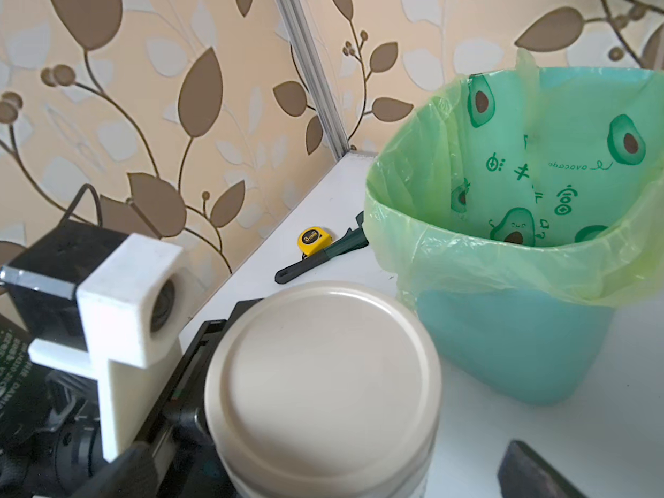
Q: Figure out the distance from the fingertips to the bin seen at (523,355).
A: approx. 11.5 in
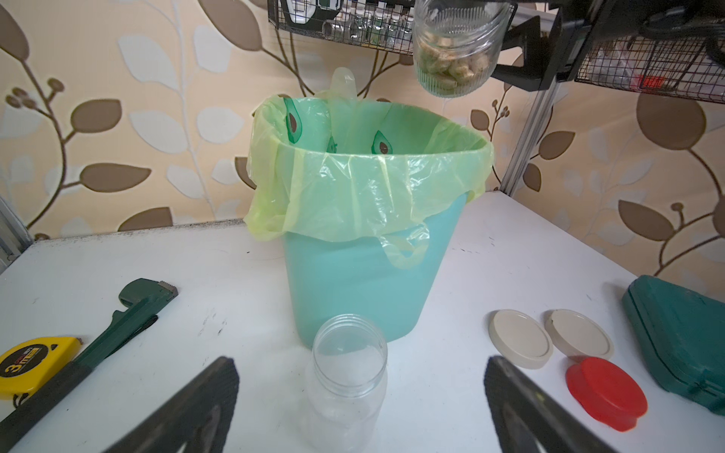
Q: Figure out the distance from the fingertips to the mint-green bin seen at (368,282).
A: approx. 6.3 in
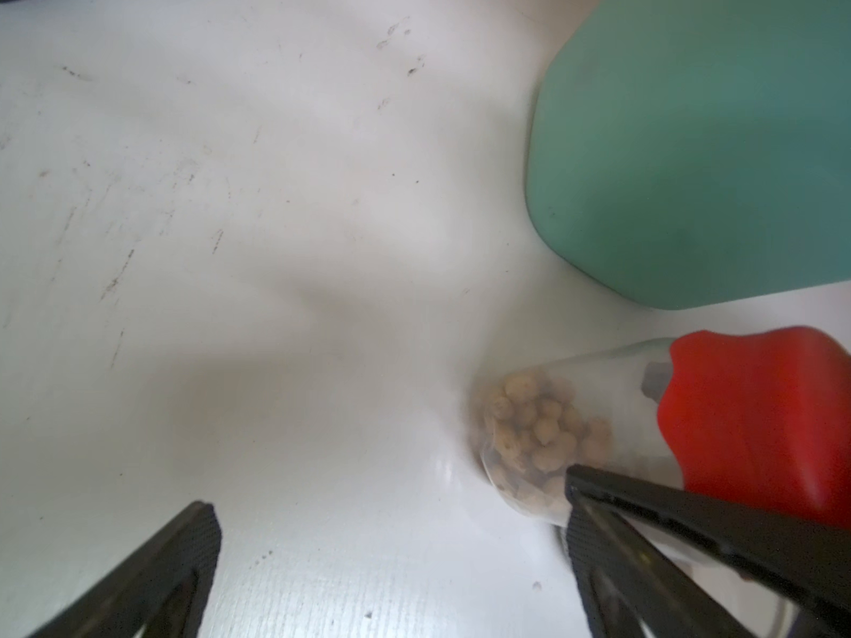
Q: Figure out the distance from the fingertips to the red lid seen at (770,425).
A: approx. 3.8 in
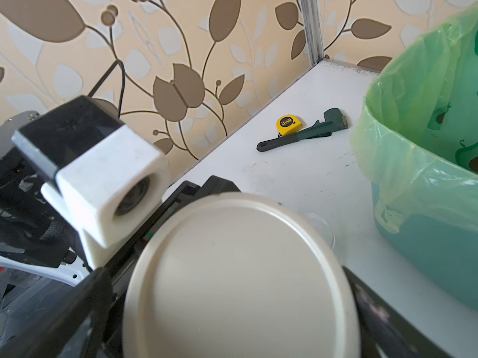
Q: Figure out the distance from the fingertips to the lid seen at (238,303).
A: approx. 0.5 in
